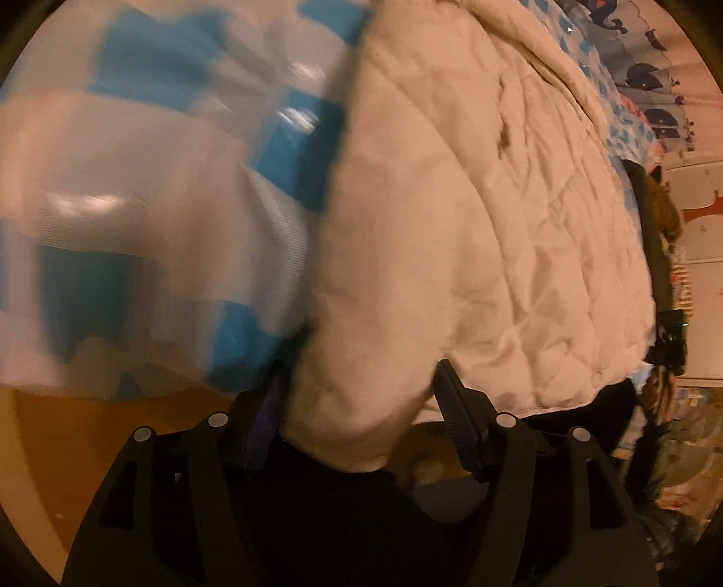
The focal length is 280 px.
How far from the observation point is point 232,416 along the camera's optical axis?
0.250ft

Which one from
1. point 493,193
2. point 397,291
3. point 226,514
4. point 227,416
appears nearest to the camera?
point 226,514

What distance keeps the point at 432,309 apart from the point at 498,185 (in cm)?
8.0

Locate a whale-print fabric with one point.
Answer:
(642, 77)

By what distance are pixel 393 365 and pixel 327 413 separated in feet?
0.10

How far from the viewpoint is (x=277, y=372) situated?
10.0 centimetres

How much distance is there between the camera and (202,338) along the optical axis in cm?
10.0

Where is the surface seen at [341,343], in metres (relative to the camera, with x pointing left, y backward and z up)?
(0.006, -0.096, -0.017)

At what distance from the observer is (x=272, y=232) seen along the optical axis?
0.325ft

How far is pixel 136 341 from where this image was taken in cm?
9.0

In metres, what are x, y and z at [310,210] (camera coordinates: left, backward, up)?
(0.019, -0.103, 0.033)

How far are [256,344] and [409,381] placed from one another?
0.06m

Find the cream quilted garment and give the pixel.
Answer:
(475, 217)

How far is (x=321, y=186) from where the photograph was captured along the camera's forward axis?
0.10 m

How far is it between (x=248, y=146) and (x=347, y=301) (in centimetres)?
7.3

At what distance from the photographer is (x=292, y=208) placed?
10.1 cm

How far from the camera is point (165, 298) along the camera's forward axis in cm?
9.4

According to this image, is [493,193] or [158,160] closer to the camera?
[158,160]

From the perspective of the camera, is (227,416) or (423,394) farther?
(423,394)

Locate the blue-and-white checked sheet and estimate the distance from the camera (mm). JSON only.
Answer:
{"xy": [149, 194], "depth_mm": 82}
